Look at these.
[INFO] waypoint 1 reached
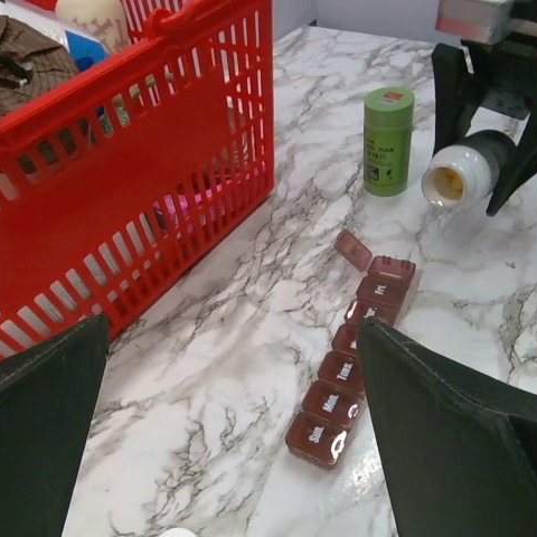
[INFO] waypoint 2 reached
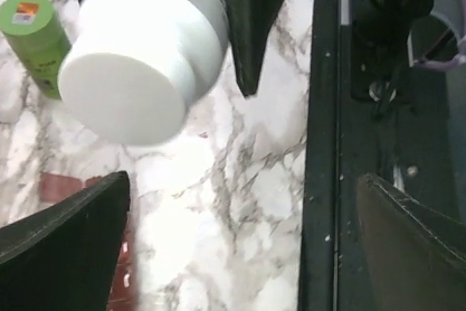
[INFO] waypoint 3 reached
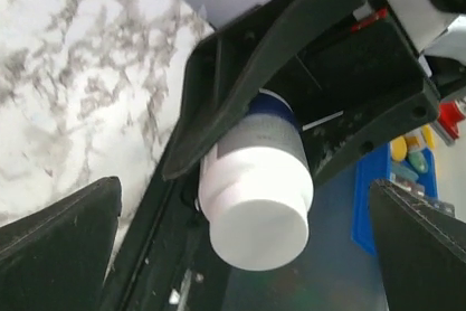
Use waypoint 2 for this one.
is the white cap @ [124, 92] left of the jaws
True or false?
True.
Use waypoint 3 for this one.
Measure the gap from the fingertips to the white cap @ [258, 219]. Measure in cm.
2.4cm.
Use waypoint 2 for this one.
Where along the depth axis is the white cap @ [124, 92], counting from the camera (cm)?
12.7cm.
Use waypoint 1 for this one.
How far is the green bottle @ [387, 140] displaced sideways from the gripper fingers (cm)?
14.7cm to the right.
